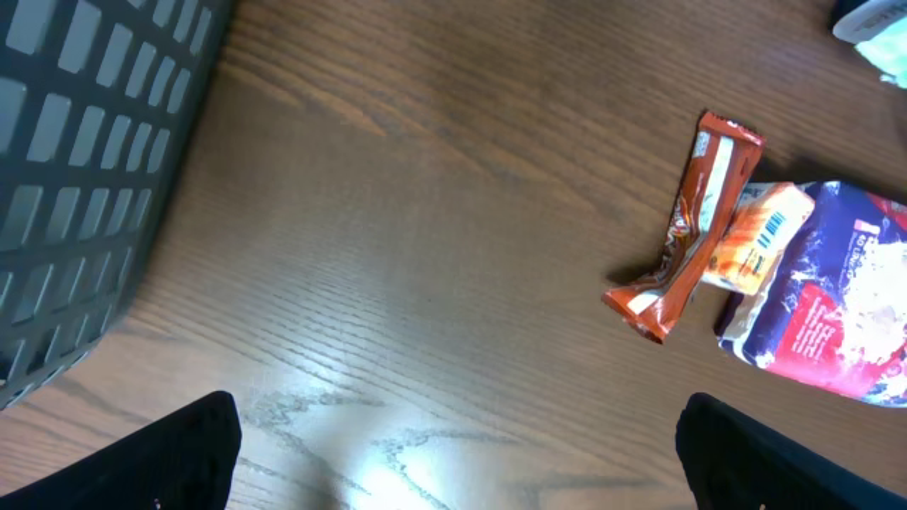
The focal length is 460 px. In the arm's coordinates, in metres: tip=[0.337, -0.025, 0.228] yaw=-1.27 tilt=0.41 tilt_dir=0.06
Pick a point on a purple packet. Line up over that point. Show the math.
Purple packet: at (817, 330)
Spot straight below the gripper: (421, 281)
Gap right in the image ≈ 0.257 m
Gap up in the image ≈ -0.025 m
Image right, in the arm's axes = (cos(yaw), sin(yaw)) = (cos(-1.27), sin(-1.27)) = (0.296, -0.955)
Image up, in the arm's axes = (-sin(yaw), cos(yaw)) = (0.955, 0.296)
Move = gap right × image right + gap up × image up = 0.257 × (0.296, -0.955) + (-0.025) × (0.955, 0.296) = (0.052, -0.253) m
New position = tip + move = (0.337, -0.025) + (0.052, -0.253) = (0.389, -0.278) m
Length of the move = √(0.052² + (-0.253)²) = 0.258 m
Lined up already (within 0.02 m)? 0.258 ≥ 0.02, so no
